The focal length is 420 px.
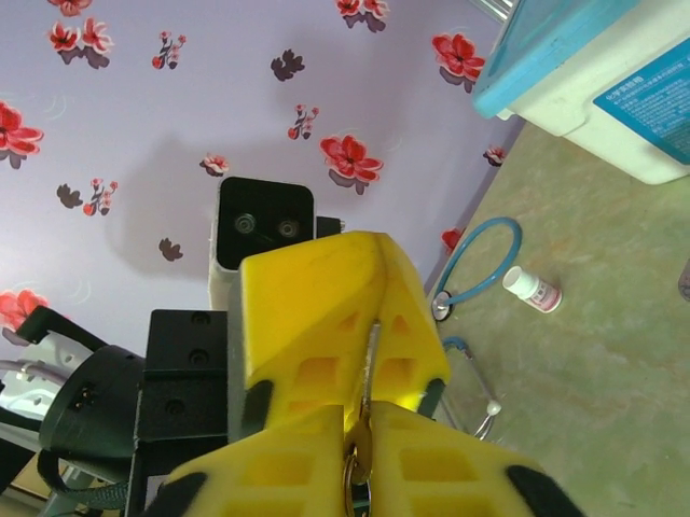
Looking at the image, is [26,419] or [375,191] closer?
[26,419]

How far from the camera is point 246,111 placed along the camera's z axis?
71.4cm

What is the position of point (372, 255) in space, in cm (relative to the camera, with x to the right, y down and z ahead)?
(0.5, -0.1, 8.7)

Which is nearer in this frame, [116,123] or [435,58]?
[116,123]

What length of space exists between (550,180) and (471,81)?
1.071ft

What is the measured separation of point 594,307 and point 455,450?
354 millimetres

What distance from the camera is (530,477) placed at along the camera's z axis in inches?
2.40

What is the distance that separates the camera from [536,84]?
0.982ft

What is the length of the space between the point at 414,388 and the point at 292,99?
70.4cm

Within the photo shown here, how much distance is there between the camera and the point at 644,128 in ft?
1.02

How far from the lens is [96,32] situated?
669mm

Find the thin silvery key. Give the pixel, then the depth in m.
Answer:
(372, 345), 0.088 m

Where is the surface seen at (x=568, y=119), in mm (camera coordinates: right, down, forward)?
(175, -111, 329)

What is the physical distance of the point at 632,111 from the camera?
302 millimetres

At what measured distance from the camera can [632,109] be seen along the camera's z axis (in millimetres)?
301

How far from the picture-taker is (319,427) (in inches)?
3.08

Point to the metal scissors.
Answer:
(356,458)

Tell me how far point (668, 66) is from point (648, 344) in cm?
18.8

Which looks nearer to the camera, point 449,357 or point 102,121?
point 449,357
